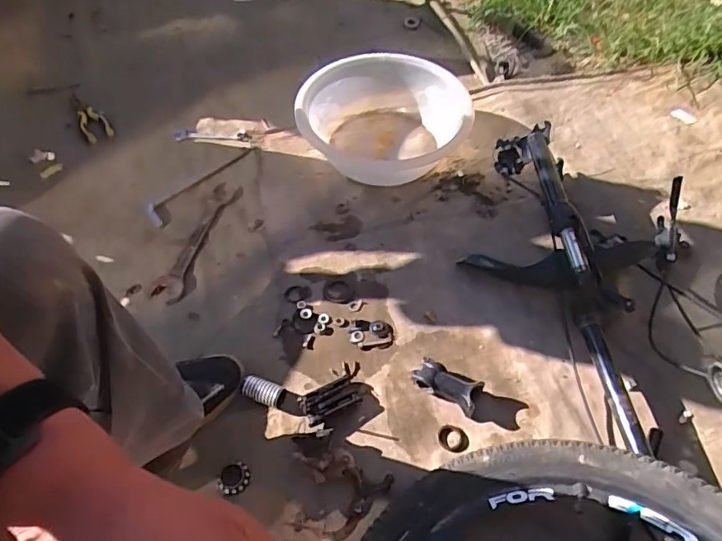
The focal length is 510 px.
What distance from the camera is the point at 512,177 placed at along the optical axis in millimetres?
962

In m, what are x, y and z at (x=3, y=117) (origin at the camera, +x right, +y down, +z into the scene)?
(-0.779, -0.334, 1.119)

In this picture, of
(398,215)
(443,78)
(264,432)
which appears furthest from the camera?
(443,78)

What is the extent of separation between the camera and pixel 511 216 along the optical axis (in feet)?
3.103

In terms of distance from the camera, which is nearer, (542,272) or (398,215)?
(542,272)

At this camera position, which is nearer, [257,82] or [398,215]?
[398,215]

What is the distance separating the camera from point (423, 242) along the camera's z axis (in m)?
0.917

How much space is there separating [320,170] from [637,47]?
2.663ft

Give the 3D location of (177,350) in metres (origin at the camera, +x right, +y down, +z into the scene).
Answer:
(-0.285, 0.124, 0.797)

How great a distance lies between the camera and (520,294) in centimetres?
82.2

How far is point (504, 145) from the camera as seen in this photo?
0.919 meters

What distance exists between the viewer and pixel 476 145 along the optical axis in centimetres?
102.8

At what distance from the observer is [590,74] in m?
1.149

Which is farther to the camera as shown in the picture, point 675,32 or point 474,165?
point 675,32

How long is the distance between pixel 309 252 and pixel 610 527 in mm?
598

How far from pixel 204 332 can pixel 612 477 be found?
1.989ft

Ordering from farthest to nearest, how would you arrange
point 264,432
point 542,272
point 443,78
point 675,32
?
point 675,32 → point 443,78 → point 542,272 → point 264,432

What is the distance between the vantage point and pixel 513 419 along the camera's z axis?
74.0 centimetres

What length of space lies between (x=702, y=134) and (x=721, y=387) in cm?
66.4

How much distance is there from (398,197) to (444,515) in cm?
56.2

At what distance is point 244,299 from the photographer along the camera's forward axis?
33.93 inches

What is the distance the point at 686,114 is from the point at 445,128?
51.7cm

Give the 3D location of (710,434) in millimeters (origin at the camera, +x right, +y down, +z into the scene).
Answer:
(494, 231, 723)
